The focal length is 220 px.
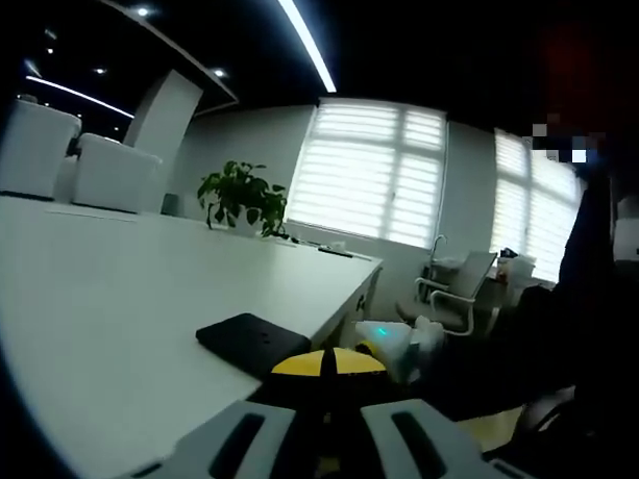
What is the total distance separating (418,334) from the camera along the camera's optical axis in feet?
0.508

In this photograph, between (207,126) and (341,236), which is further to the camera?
(207,126)

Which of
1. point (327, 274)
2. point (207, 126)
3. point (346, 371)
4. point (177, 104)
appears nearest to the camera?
point (346, 371)

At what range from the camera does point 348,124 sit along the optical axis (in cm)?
253.9

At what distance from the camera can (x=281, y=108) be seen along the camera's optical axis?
2.817 m

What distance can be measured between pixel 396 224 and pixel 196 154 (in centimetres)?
346.3

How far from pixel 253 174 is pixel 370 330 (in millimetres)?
2975

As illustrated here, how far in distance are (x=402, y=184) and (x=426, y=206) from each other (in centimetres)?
36.3

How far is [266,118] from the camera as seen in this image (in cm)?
288.2

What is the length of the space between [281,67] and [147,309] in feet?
10.420

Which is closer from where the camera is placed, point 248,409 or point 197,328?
point 248,409

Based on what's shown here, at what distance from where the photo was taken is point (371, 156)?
7.928 ft

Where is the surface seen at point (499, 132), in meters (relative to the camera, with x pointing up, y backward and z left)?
(1.391, -1.835, -2.282)

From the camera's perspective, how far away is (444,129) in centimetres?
214.7

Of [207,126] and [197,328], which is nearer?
[197,328]

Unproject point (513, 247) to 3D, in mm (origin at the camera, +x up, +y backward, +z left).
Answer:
(-76, -1740, -2163)

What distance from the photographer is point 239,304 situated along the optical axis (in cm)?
16.4

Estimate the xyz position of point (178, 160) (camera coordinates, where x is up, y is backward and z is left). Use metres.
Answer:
(1.529, -3.428, 2.742)

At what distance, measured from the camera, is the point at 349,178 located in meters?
2.476

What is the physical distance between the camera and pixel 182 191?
3.278 m

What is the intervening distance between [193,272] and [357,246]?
87.24 inches

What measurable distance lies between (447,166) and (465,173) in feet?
0.748

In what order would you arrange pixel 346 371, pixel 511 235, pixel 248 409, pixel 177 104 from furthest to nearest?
pixel 177 104, pixel 511 235, pixel 346 371, pixel 248 409
